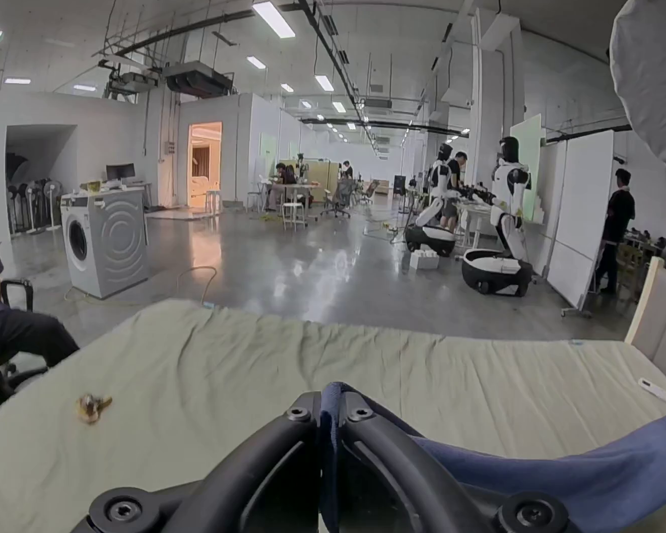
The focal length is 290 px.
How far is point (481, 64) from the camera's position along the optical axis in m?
4.464

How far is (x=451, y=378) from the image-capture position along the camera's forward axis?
0.677 meters

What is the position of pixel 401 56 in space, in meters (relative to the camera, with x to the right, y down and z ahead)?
(1.759, -5.355, 5.912)

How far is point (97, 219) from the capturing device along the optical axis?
164.9 cm

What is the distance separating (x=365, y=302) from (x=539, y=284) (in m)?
2.284

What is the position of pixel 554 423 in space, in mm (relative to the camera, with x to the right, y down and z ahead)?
(526, 370, 478)

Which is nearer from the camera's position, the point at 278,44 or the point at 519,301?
the point at 519,301

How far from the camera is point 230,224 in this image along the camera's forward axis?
16.809 ft

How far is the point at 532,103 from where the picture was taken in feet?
15.881

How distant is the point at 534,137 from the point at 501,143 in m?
1.228

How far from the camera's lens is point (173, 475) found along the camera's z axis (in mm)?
351

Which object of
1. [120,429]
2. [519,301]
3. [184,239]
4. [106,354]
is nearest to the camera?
[120,429]

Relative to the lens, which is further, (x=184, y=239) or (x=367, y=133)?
(x=367, y=133)

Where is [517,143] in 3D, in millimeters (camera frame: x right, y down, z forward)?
(1811, -1216, 2287)

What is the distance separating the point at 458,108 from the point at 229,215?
6197 mm

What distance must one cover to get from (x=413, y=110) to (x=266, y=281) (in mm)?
6614

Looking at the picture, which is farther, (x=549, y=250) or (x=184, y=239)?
(x=184, y=239)

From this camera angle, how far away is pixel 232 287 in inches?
95.79

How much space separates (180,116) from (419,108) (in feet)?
20.851

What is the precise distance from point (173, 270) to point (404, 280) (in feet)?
7.857

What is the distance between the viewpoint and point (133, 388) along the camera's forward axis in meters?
0.529

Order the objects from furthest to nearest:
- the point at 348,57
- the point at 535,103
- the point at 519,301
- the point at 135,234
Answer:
the point at 348,57, the point at 535,103, the point at 519,301, the point at 135,234

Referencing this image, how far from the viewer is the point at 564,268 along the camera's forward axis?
2479 mm
